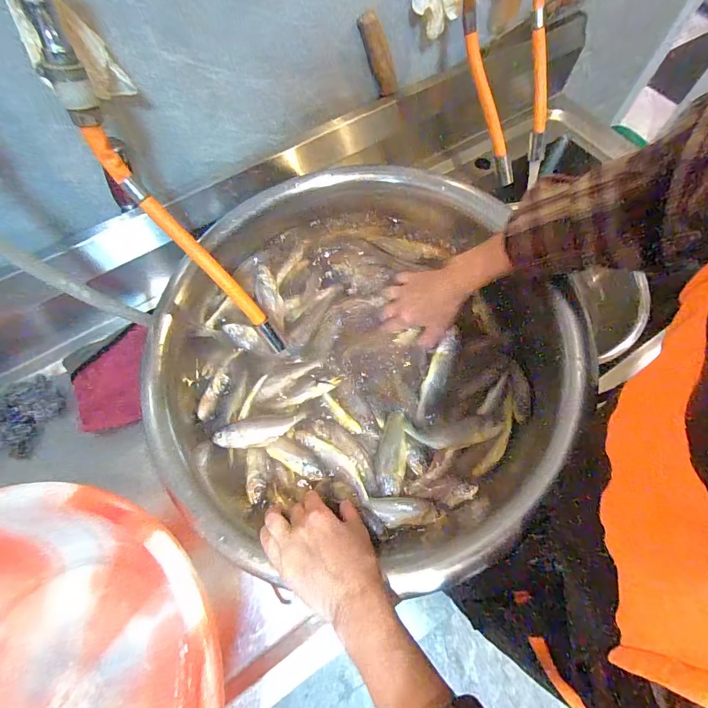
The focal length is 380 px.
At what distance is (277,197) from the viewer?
52.5 centimetres

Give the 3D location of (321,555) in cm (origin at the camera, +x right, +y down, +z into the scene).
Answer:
(-3.0, 18.7, 34.8)

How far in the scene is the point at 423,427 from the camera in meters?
0.49

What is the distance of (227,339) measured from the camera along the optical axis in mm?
528

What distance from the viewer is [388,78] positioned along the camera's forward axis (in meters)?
0.60

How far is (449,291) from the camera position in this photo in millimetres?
462

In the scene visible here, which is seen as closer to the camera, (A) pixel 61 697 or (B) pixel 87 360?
(A) pixel 61 697

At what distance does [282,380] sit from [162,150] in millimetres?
343

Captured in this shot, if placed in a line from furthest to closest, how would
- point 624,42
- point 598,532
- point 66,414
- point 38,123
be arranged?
point 624,42 > point 66,414 > point 38,123 > point 598,532

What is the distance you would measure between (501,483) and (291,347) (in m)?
0.32

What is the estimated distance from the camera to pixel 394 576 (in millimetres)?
365

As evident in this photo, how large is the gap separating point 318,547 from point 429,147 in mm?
695

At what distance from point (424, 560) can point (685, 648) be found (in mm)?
253

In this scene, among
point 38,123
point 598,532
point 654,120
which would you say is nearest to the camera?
point 598,532

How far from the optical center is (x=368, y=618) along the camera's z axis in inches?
11.87

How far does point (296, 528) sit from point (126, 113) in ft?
1.68

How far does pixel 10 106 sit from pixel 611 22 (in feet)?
3.44

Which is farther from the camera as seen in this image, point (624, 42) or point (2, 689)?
point (624, 42)

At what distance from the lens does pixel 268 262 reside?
1.835ft

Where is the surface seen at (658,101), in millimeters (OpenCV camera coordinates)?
(1461, -1211, 1801)

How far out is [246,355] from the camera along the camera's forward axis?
20.81 inches

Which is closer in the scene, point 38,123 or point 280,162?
point 38,123

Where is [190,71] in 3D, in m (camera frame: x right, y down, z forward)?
(-0.201, -0.348, 0.461)
